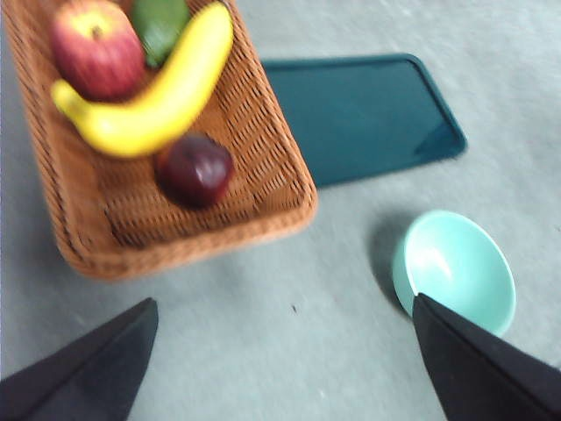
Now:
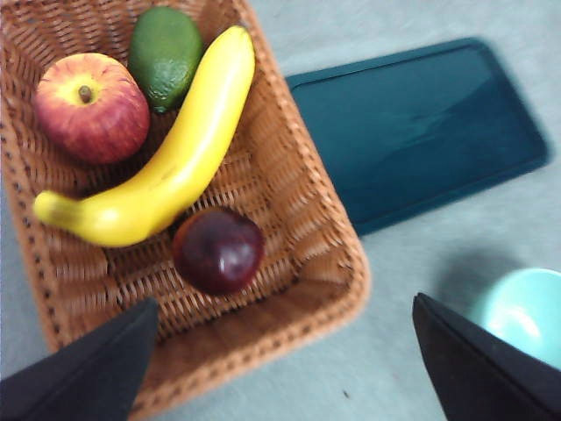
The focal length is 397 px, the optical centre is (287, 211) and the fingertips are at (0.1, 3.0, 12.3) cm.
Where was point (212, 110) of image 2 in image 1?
[196, 62]
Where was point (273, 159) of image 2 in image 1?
[242, 112]
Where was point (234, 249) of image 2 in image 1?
[211, 161]
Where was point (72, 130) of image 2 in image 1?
[83, 55]
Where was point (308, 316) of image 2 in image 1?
[266, 219]
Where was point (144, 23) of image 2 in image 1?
out of view
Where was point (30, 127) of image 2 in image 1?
[44, 56]
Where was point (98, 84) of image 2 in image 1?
[106, 23]
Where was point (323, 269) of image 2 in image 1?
[279, 196]
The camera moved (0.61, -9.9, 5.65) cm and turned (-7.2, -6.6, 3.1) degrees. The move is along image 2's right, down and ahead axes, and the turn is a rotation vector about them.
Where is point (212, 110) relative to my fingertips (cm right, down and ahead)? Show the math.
Same point in image 1: (196, 62)
Lens distortion: small
Without the rotation = (196, 62) rotated by (7.2, 6.6, -3.1) degrees = (230, 10)
Disparity in y = 10 - 110 = -100 px
Pixels from centre = 10 - 211 = -201 px
Depth = (focal length * move down - pixels from centre * move ahead) / disparity = (397 * (-9.9) - (-201) * 5.65) / (-100) = (-3930.3 - (-1135.65)) / (-100) = -2794.65 / (-100) = 27.9 cm
Right of the camera = (x - centre x) * depth / focal length = (212 - 287) * 27.9 / 397 = -5.3 cm
Down from the camera = (y - centre y) * depth / focal length = (110 - 211) * 27.9 / 397 = -7.1 cm
Offset = (right, down, depth) - fingertips = (-5.3, -7.1, 27.9) - (0.1, 3.0, 12.3) = (-5.4, -10.1, 15.6) cm
Between the fingers? no
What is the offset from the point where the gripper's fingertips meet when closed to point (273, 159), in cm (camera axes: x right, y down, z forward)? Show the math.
Same point in image 1: (242, 112)
Lens distortion: small
Without the rotation = (242, 112) rotated by (7.2, 6.6, -3.1) degrees = (280, 59)
Disparity in y = 59 - 159 = -100 px
Pixels from centre = 59 - 211 = -152 px
Depth = (focal length * move down - pixels from centre * move ahead) / disparity = (397 * (-9.9) - (-152) * 5.65) / (-100) = (-3930.3 - (-858.8)) / (-100) = -3071.5 / (-100) = 30.7 cm
Right of the camera = (x - centre x) * depth / focal length = (273 - 287) * 30.7 / 397 = -1.1 cm
Down from the camera = (y - centre y) * depth / focal length = (159 - 211) * 30.7 / 397 = -4.0 cm
Offset = (right, down, depth) - fingertips = (-1.1, -4.0, 30.7) - (0.1, 3.0, 12.3) = (-1.2, -7.0, 18.4) cm
Between the fingers? no
